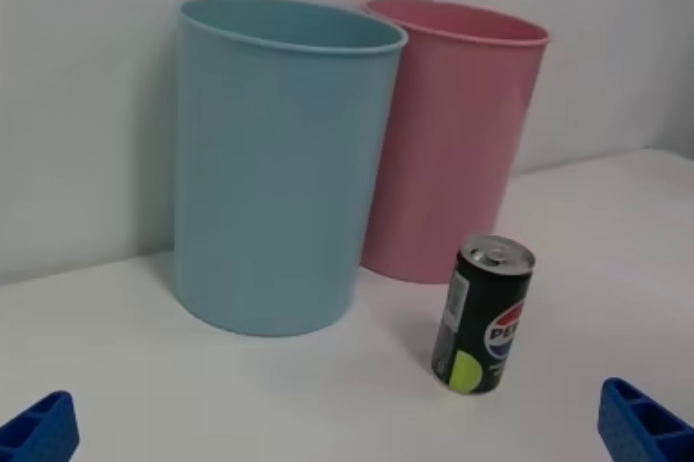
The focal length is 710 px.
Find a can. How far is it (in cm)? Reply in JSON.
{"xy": [486, 297], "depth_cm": 44.9}
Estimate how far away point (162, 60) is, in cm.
54.4
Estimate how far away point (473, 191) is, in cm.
59.3
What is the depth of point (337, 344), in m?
0.521
